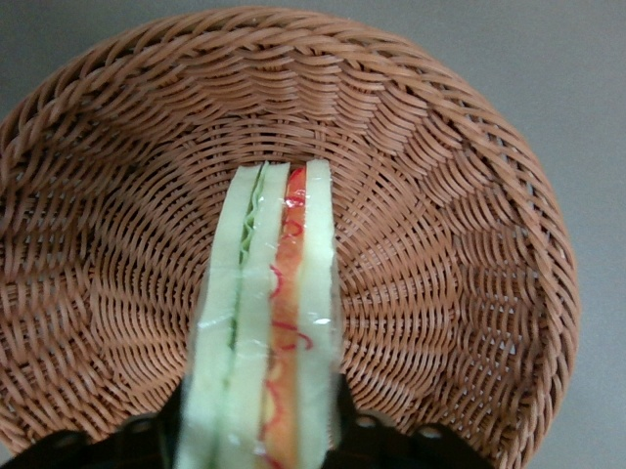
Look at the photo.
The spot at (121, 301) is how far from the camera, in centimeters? about 21.9 cm
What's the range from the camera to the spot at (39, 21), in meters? about 0.200 m
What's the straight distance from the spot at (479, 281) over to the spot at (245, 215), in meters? about 0.131 m
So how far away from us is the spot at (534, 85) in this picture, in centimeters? about 20.5 cm
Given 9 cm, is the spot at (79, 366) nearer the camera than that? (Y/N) N
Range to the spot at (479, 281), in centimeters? about 20.6 cm
